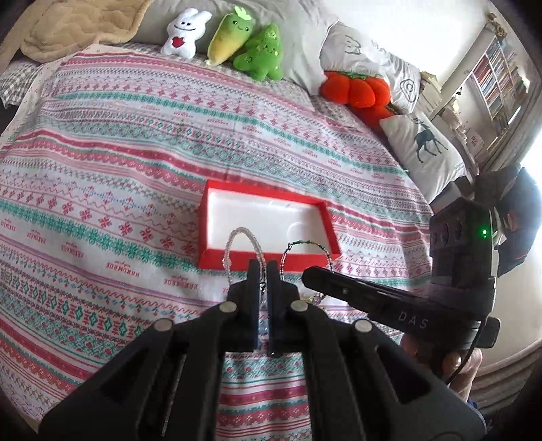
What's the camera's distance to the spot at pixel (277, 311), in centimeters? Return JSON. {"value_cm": 7.7}
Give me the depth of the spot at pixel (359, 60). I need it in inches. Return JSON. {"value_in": 26.0}
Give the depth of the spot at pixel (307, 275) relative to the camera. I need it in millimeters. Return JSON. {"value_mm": 160}
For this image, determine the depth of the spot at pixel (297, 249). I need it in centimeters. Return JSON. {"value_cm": 26.0}
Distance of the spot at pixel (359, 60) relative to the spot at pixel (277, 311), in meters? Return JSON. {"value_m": 1.016}
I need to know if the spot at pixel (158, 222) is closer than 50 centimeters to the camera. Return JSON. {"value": true}
